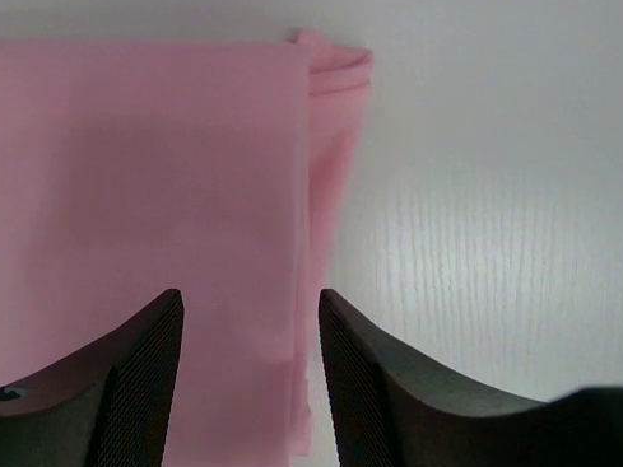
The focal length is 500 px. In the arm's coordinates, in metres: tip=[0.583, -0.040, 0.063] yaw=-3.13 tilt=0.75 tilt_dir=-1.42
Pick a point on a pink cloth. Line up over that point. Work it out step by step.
Pink cloth: pixel (38, 185)
Where the gripper would land: (264, 266)
Gap right in the image ≈ -0.086 m
Gap up in the image ≈ 0.030 m
Image right, in the arm's axes = (cos(yaw), sin(yaw)) = (cos(-3.13), sin(-3.13)) = (-1.000, -0.012)
Image up, in the arm's axes = (-sin(yaw), cos(yaw)) = (0.012, -1.000)
Move = gap right × image right + gap up × image up = -0.086 × (-1.000, -0.012) + 0.030 × (0.012, -1.000) = (0.086, -0.029) m
Target = tip + move = (0.583, -0.040) + (0.086, -0.029) = (0.669, -0.069) m
Length of the move = √(0.086² + (-0.029)²) = 0.091 m
Lined up before moving (within 0.02 m)? 0.091 ≥ 0.02, so no
